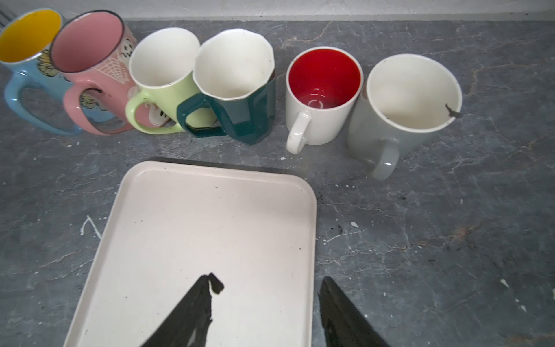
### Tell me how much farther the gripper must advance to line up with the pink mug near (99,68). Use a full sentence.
Along the gripper's pointing direction, the pink mug near (99,68) lies ahead of the fingertips by 16.8 cm.

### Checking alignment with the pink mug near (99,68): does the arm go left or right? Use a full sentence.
Relative to my fingers, the pink mug near (99,68) is on my left.

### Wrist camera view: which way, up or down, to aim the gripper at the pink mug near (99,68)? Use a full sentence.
In the wrist camera frame, the gripper points at the pink mug near (99,68) by going up.

